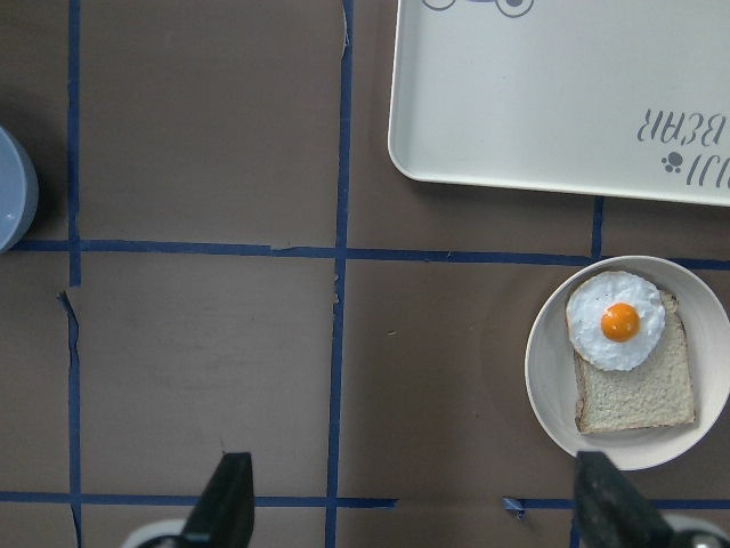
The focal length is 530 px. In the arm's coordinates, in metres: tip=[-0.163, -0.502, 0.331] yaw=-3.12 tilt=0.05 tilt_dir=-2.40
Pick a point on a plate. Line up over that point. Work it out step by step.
Plate: at (642, 448)
Going straight down, the gripper lands at: (367, 312)
Error right in the image ≈ 0.260 m
Error up in the image ≈ -0.133 m
Image right, in the arm's axes = (cos(yaw), sin(yaw)) = (cos(-3.12), sin(-3.12)) = (-1.000, -0.022)
Image up, in the arm's axes = (-sin(yaw), cos(yaw)) = (0.022, -1.000)
Move = error right * image right + error up * image up = 0.260 * (-1.000, -0.022) + (-0.133) * (0.022, -1.000) = (-0.263, 0.127) m
Goal = tip + move = (-0.163, -0.502) + (-0.263, 0.127) = (-0.426, -0.375) m
Distance to move = sqrt((-0.263)^2 + 0.127^2) = 0.292 m
Already lined up (within 0.02 m)? 0.292 >= 0.02, so no
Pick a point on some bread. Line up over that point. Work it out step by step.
Bread: at (645, 396)
Going straight down, the gripper lands at: (367, 312)
Error right in the image ≈ 0.259 m
Error up in the image ≈ -0.082 m
Image right, in the arm's axes = (cos(yaw), sin(yaw)) = (cos(-3.12), sin(-3.12)) = (-1.000, -0.022)
Image up, in the arm's axes = (-sin(yaw), cos(yaw)) = (0.022, -1.000)
Move = error right * image right + error up * image up = 0.259 * (-1.000, -0.022) + (-0.082) * (0.022, -1.000) = (-0.261, 0.076) m
Goal = tip + move = (-0.163, -0.502) + (-0.261, 0.076) = (-0.424, -0.426) m
Distance to move = sqrt((-0.261)^2 + 0.076^2) = 0.272 m
Already lined up (within 0.02 m)? 0.272 >= 0.02, so no
